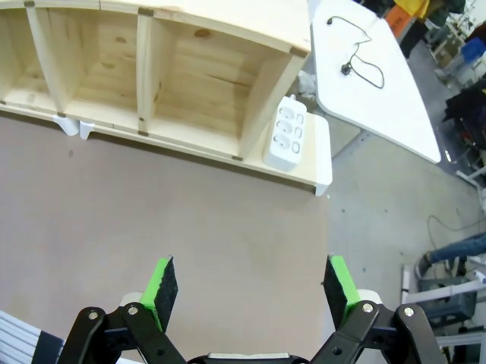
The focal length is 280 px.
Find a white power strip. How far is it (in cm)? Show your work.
Position in the image: (286, 133)
Endpoints: (271, 130), (303, 139)
Size in pixels = √((303 − 271)² + (139 − 130)²) = 33 px
Physical size ≈ 7.2 cm
Depth = focal length × physical size / size in pixels = 280 × 7.2 / 33 = 61.1 cm
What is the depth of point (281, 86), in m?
0.36
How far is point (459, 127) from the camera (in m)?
2.95
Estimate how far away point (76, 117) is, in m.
0.46
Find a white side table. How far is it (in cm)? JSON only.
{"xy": [383, 107], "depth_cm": 91.9}
